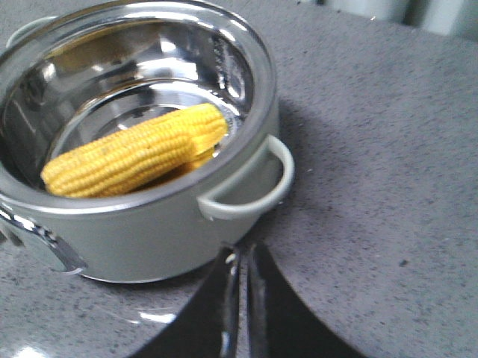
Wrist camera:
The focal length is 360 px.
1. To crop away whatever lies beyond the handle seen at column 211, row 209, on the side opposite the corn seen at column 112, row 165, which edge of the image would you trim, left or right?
Right
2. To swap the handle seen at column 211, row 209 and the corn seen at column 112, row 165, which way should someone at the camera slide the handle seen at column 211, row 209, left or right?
Left
